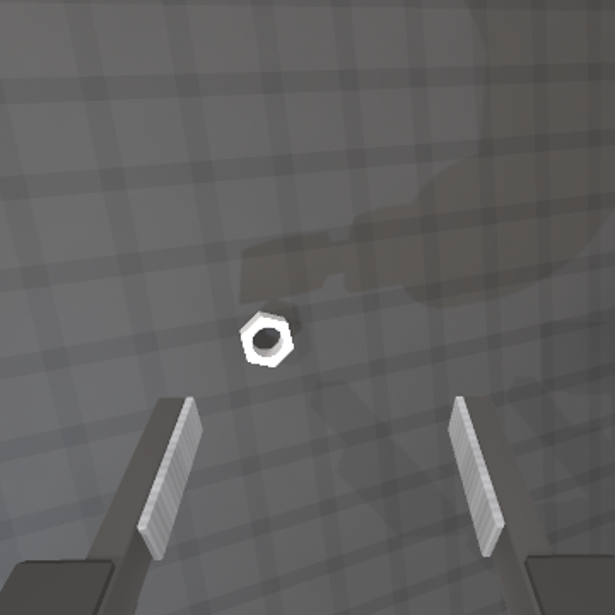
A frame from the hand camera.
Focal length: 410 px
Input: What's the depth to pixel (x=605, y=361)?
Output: Around 222 mm
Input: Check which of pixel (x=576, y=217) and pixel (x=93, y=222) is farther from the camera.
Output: Pixel (x=576, y=217)
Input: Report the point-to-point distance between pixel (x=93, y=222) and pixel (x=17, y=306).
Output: Around 40 mm
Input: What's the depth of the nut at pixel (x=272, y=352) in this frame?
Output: Around 177 mm
